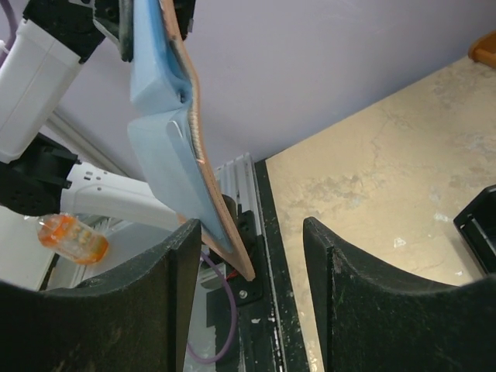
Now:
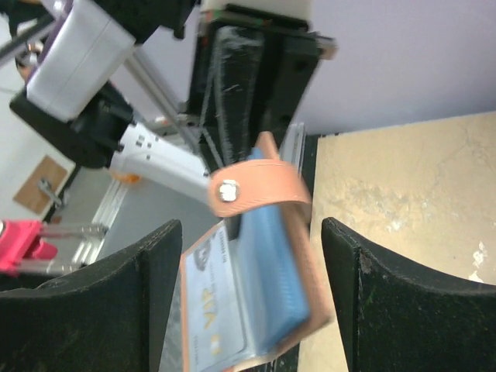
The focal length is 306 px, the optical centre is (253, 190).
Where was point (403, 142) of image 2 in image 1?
[337, 136]
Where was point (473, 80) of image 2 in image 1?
[371, 71]
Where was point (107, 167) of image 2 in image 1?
[57, 210]
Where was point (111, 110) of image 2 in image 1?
[54, 153]
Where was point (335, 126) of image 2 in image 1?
[277, 146]
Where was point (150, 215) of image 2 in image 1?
hidden
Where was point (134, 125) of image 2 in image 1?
[79, 163]
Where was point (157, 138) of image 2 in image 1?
[105, 172]
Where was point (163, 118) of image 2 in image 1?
hidden
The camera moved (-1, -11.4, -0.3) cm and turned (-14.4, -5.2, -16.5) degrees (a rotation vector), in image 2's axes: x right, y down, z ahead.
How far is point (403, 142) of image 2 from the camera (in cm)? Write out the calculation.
Match in image 1: (337, 136)
Lens distortion: small
Without the rotation = (337, 136) rotated by (14.4, 5.2, 16.5) degrees = (400, 83)
Disparity in y = 83 - 142 = -59 px
Pixels from centre = 83 - 190 = -107 px
Depth = (focal length * move down - pixels from centre * move ahead) / disparity = (306 * (-11.4) - (-107) * (-0.3)) / (-59) = (-3488.4 - 32.1) / (-59) = -3520.5 / (-59) = 59.7 cm
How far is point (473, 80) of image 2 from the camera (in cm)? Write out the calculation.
Match in image 1: (371, 71)
Lens distortion: small
Without the rotation = (371, 71) rotated by (14.4, 5.2, 16.5) degrees = (469, 16)
Disparity in y = 16 - 80 = -64 px
Pixels from centre = 16 - 190 = -174 px
Depth = (focal length * move down - pixels from centre * move ahead) / disparity = (306 * (-11.4) - (-174) * (-0.3)) / (-64) = (-3488.4 - 52.2) / (-64) = -3540.6 / (-64) = 55.3 cm
